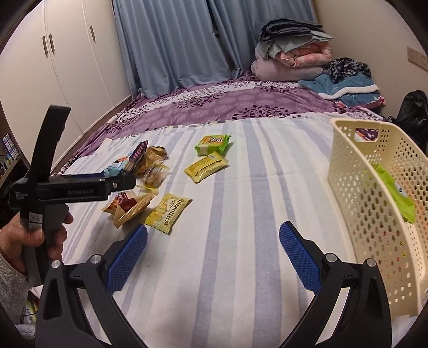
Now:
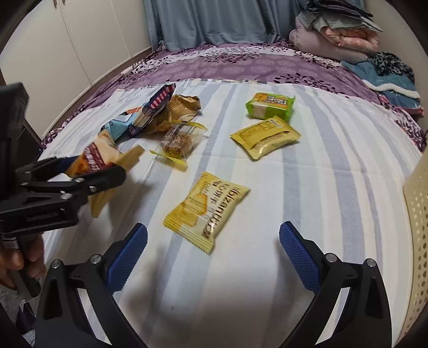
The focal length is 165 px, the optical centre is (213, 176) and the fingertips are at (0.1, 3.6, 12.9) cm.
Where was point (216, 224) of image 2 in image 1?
[170, 217]
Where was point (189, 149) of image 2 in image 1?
[159, 182]
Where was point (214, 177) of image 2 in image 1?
[173, 195]
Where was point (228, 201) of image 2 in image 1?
[178, 205]
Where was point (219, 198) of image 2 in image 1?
[173, 204]
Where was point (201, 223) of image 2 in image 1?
[163, 218]
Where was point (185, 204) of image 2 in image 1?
[155, 210]
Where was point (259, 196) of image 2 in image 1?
[197, 201]
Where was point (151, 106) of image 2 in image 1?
[134, 157]
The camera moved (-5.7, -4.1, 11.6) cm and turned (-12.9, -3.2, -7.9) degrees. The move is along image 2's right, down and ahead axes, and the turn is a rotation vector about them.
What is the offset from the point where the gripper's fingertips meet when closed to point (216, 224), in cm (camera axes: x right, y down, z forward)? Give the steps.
Same point in image 1: (170, 217)
Lens distortion: small
Without the rotation = (170, 217) rotated by (12.9, 3.2, 7.9) degrees = (178, 173)
Parallax in y = 173 − 224 = -51 px
Pixels from centre = 173 − 176 = -3 px
Depth = (focal length × move down − pixels from centre × move ahead) ÷ parallax = (165 × (-4.1) − (-3) × 11.6) ÷ (-51) = (-676.5 − (-34.8)) ÷ (-51) = -641.7 ÷ (-51) = 12.6 cm
Right of the camera = (x − centre x) × depth ÷ focal length = (216 − 213) × 12.6 ÷ 165 = 0.2 cm
Down from the camera = (y − centre y) × depth ÷ focal length = (224 − 176) × 12.6 ÷ 165 = 3.7 cm
Offset = (right, down, depth) − fingertips = (0.2, 3.7, 12.6) − (0.1, 3.6, 12.9) = (0.1, 0.1, -0.3) cm
Between the fingers? yes
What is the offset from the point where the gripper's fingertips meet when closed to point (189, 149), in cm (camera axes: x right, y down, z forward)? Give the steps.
Same point in image 1: (159, 182)
Lens distortion: too large to triangulate
Estimated depth ≈ 20.3 cm
Right of the camera = (x − centre x) × depth ÷ focal length = (189 − 213) × 20.3 ÷ 165 = -3.0 cm
Down from the camera = (y − centre y) × depth ÷ focal length = (149 − 176) × 20.3 ÷ 165 = -3.3 cm
Offset = (right, down, depth) − fingertips = (-3.0, -3.3, 20.3) − (0.1, 3.6, 12.9) = (-3.1, -6.9, 7.4) cm
Between the fingers? no
